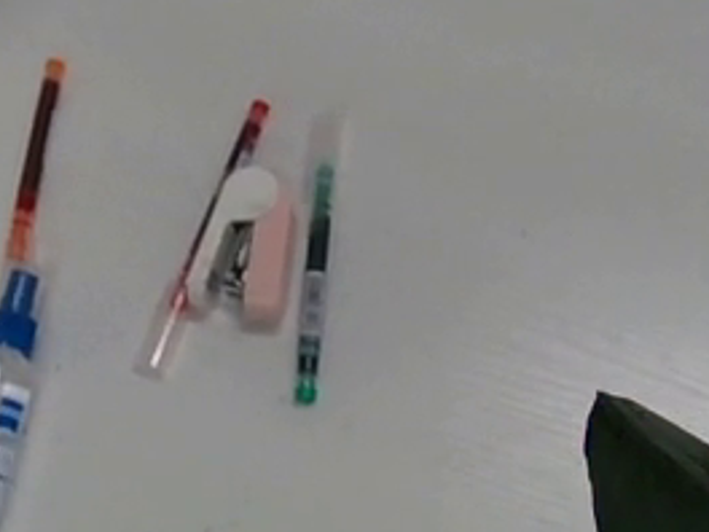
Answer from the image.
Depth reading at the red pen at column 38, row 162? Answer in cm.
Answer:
51
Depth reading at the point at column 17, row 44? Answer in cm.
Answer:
54
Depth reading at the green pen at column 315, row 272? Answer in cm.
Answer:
47
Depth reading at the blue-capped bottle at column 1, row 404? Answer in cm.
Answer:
45
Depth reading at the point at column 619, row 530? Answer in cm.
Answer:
14
